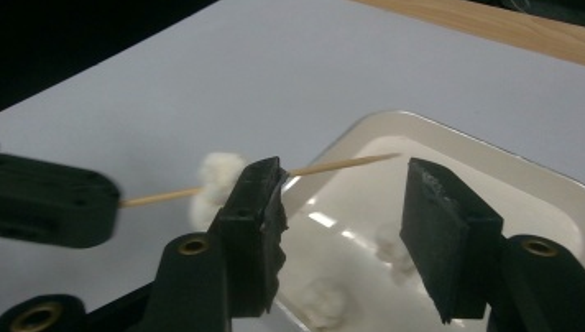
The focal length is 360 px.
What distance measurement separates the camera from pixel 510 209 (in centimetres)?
19.6

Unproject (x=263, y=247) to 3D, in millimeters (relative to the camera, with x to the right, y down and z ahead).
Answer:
(-6, 17, 74)

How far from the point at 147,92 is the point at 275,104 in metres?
0.133

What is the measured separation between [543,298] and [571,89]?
27.3 centimetres

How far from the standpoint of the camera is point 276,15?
0.410 meters

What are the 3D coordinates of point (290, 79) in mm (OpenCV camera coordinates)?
(-2, -77, 321)

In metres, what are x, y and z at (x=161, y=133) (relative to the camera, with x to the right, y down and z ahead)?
(-0.108, -0.026, 0.300)

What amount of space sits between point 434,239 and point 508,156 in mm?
155

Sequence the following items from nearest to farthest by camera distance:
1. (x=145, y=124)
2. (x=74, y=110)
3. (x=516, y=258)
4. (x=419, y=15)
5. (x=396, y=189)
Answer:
1. (x=516, y=258)
2. (x=396, y=189)
3. (x=145, y=124)
4. (x=74, y=110)
5. (x=419, y=15)

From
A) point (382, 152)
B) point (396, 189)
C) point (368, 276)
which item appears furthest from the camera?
point (382, 152)

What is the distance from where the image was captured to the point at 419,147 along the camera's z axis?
0.238m

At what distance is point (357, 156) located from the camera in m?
0.242

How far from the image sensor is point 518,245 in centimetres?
6.6

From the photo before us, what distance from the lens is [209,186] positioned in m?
0.105

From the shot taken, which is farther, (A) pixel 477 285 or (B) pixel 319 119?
(B) pixel 319 119

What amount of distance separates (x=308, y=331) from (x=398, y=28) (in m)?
0.298

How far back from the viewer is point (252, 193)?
8.1 cm

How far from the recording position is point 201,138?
28.8 centimetres

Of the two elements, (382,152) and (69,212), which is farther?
(382,152)

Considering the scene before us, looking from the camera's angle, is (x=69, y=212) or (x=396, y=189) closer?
(x=69, y=212)

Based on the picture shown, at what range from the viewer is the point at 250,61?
0.352 meters

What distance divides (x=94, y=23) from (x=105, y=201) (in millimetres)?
468

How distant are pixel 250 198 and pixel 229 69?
293 mm
